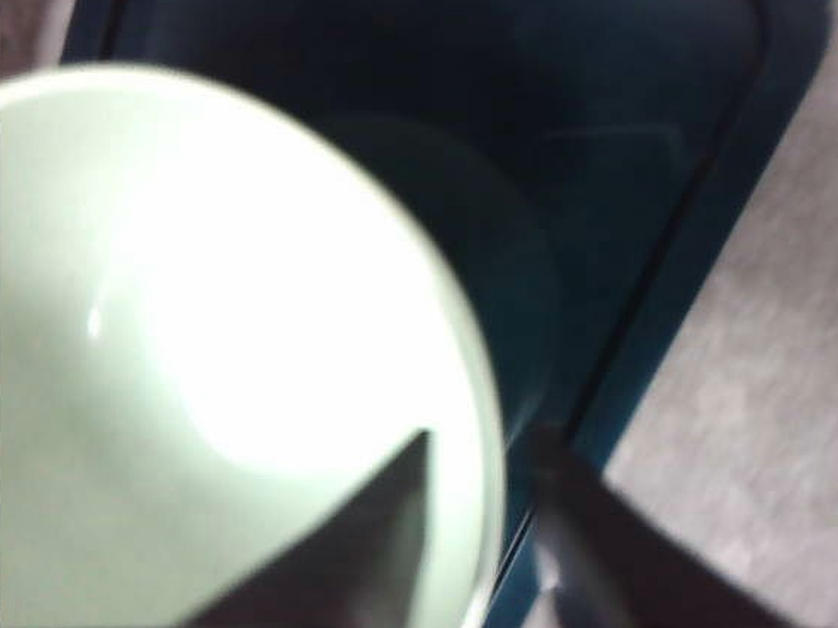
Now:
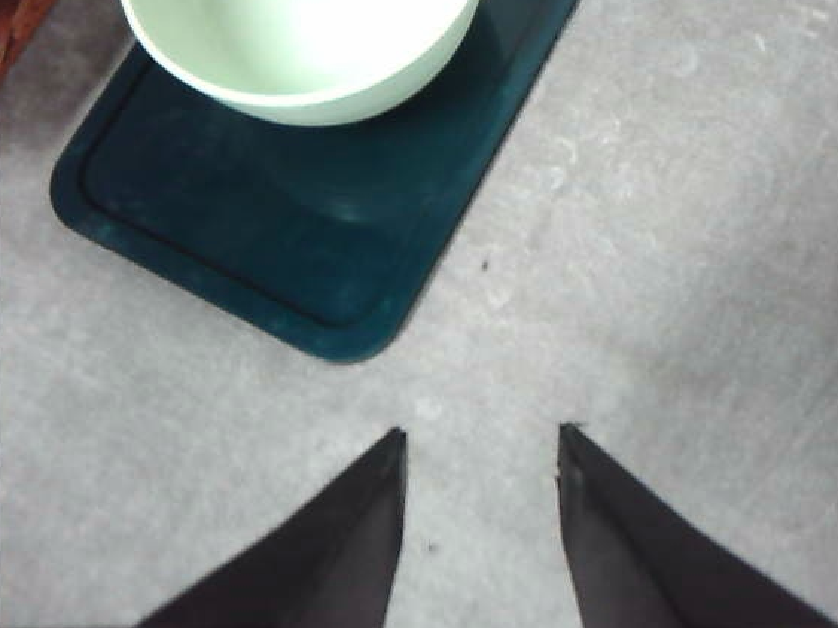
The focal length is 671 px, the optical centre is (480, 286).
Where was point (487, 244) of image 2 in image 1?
out of view
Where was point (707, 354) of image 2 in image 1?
out of view
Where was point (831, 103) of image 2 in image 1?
out of view
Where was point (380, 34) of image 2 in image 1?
[328, 404]
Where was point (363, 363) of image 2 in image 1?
out of view
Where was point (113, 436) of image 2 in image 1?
out of view
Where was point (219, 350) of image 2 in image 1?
out of view
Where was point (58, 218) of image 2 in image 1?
out of view
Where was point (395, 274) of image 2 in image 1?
out of view
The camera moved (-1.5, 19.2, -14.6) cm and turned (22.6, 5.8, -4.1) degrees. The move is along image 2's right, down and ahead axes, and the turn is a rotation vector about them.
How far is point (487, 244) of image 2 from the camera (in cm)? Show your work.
Match in image 1: out of view, so can't triangulate
Estimated depth ≈ 26.7 cm
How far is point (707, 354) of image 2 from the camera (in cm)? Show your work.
Match in image 1: out of view, so can't triangulate
Estimated depth ≈ 25.1 cm
